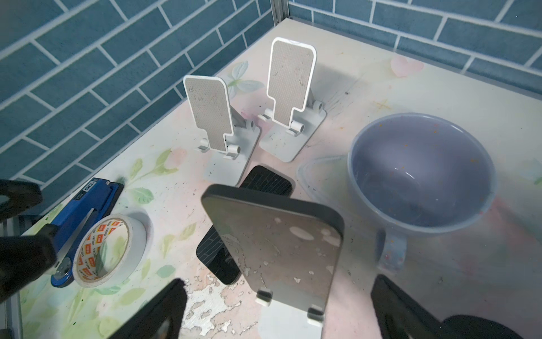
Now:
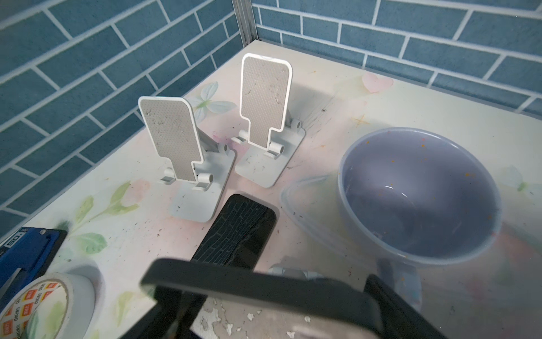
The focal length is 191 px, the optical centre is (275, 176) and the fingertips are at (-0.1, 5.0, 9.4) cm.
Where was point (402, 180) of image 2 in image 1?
[413, 164]
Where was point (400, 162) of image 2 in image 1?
[411, 146]
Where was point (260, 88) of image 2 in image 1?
[287, 70]
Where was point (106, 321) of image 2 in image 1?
[155, 253]
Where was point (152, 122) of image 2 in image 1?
[193, 97]
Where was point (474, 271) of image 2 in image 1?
[470, 251]
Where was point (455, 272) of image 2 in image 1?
[449, 250]
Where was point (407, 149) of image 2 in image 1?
[419, 134]
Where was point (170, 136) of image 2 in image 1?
[207, 111]
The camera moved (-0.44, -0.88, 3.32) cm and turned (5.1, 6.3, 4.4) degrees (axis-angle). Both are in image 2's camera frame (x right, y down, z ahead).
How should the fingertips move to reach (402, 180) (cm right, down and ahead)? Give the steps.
In image 1: (413, 164)
Lens distortion: small
Corrected for the turn = (413, 164) rotated by (-5.1, -6.3, -4.4) degrees = (382, 172)
Parallax in x = 382 − 402 = -20 px
Pixels from centre = 382 − 275 = 107 px
Depth = (focal length × move right − pixels from centre × move ahead) / parallax = (191 × (-0.44) − 107 × 3.32) / (-20) = (-84.04 − 355.24) / (-20) = -439.28 / (-20) = 22.0 cm
Right of the camera = (x − centre x) × depth / focal length = (402 − 275) × 22.0 / 191 = 14.6 cm
Down from the camera = (y − centre y) × depth / focal length = (180 − 176) × 22.0 / 191 = 0.5 cm
From the fingertips = (right, down, depth) − fingertips = (14.6, 0.5, 22.0) − (-0.1, 5.0, 9.4) = (14.7, -4.5, 12.6) cm
Is that point where the fingertips would close? no
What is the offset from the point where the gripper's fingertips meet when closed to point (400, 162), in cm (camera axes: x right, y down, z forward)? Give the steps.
In image 1: (411, 146)
Lens distortion: small
Corrected for the turn = (411, 146) rotated by (-5.1, -6.3, -4.4) degrees = (378, 156)
Parallax in x = 378 − 400 = -22 px
Pixels from centre = 378 − 275 = 103 px
Depth = (focal length × move right − pixels from centre × move ahead) / parallax = (191 × (-0.44) − 103 × 3.32) / (-22) = (-84.04 − 341.96) / (-22) = -426 / (-22) = 19.4 cm
Right of the camera = (x − centre x) × depth / focal length = (400 − 275) × 19.4 / 191 = 12.7 cm
Down from the camera = (y − centre y) × depth / focal length = (162 − 176) × 19.4 / 191 = -1.4 cm
From the fingertips = (right, down, depth) − fingertips = (12.7, -1.4, 19.4) − (-0.1, 5.0, 9.4) = (12.8, -6.4, 10.0) cm
Is that point where the fingertips would close? no
